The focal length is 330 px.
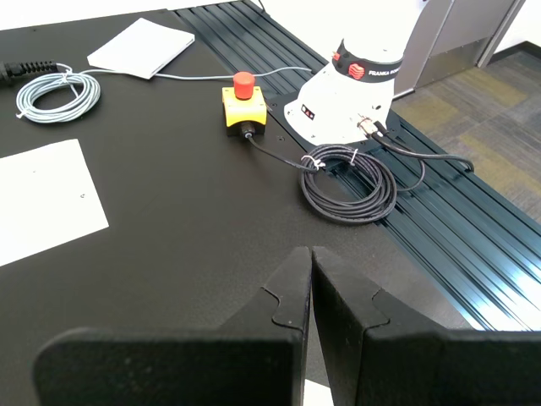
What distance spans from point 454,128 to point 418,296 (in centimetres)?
202.7

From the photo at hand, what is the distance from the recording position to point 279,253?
475 mm

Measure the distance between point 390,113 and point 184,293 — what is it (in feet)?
1.861

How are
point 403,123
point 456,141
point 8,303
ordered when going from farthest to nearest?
point 456,141, point 403,123, point 8,303

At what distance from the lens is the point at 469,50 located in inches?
96.37

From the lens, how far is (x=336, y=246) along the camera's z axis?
0.492 meters

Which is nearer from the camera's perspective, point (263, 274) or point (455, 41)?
point (263, 274)

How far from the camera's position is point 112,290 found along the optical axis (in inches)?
16.35

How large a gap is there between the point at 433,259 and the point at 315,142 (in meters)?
0.295

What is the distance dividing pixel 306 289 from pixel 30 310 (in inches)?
17.75

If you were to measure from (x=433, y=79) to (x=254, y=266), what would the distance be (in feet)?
8.243

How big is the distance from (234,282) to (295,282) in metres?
0.380

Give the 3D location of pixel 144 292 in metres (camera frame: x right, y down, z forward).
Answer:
(-0.170, 0.113, 0.418)

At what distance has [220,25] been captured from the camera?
93.8cm

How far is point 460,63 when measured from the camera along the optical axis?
252.6 centimetres

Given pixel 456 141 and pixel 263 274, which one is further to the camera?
pixel 456 141

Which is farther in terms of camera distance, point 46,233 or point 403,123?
point 403,123

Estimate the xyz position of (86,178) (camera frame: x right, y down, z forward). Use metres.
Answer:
(-0.308, -0.040, 0.525)

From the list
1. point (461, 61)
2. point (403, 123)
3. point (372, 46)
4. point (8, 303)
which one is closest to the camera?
point (8, 303)

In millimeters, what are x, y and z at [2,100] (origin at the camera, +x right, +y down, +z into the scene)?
(-529, -199, 626)

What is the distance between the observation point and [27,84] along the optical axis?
0.633m

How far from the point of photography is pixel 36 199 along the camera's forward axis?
491mm

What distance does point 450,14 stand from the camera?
1.942 m
